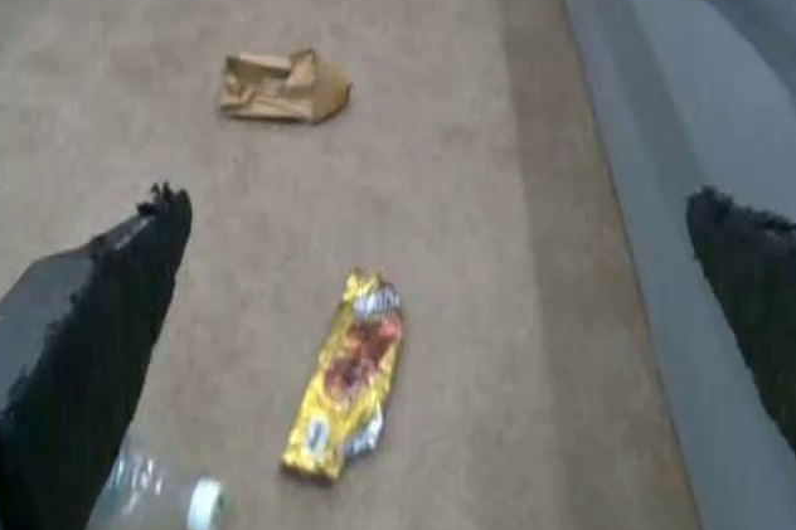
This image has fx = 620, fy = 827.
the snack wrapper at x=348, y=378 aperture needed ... 7.3 centimeters
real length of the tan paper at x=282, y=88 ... 18.3 centimeters
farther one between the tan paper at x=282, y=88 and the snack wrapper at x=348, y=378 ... The tan paper
